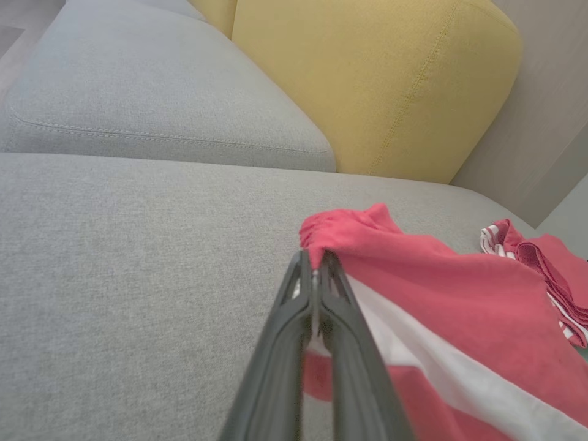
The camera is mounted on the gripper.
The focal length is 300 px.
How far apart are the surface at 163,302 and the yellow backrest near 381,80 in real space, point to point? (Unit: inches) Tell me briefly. Approximately 22.2 in.
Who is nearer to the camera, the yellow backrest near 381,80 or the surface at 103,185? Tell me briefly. I'd say the surface at 103,185.
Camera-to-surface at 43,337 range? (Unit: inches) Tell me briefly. The camera is 6.0 in from the surface at 43,337.
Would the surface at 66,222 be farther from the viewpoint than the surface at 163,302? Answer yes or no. Yes.
